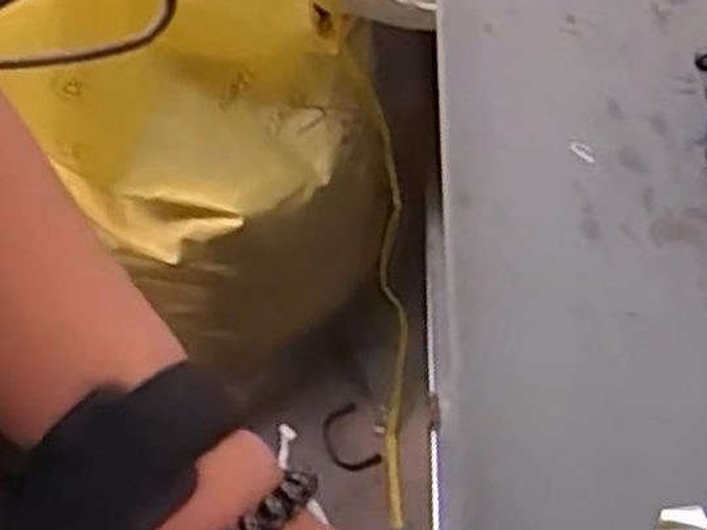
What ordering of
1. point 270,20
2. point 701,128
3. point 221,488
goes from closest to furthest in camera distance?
point 221,488 < point 701,128 < point 270,20

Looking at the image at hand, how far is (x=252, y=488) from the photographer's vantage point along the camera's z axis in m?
0.272

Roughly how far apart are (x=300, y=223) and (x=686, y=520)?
1.786 ft

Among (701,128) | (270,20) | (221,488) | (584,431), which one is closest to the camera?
(221,488)

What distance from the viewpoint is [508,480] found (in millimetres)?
514

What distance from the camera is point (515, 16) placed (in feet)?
2.076

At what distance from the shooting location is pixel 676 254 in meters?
0.564

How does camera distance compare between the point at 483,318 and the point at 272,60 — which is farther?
the point at 272,60

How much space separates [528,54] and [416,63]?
38.4cm

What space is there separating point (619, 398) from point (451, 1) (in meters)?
0.267

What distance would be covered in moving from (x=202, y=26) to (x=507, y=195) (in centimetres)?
41.6

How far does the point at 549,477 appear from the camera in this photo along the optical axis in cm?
51.0

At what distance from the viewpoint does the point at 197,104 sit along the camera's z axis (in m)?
0.966

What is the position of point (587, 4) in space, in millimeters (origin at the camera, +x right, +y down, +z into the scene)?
(146, -163, 642)

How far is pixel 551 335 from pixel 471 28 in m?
0.205

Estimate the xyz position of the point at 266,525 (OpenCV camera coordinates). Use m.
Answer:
(-0.022, 0.067, 0.266)

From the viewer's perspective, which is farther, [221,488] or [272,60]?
[272,60]

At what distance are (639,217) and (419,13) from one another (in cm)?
47.2

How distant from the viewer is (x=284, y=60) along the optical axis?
0.975 metres

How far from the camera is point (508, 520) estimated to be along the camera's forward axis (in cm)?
50.5

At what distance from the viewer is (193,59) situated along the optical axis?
0.971m

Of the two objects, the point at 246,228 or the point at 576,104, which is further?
the point at 246,228

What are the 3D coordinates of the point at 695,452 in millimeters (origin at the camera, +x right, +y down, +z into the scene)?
(172, 94, 507)
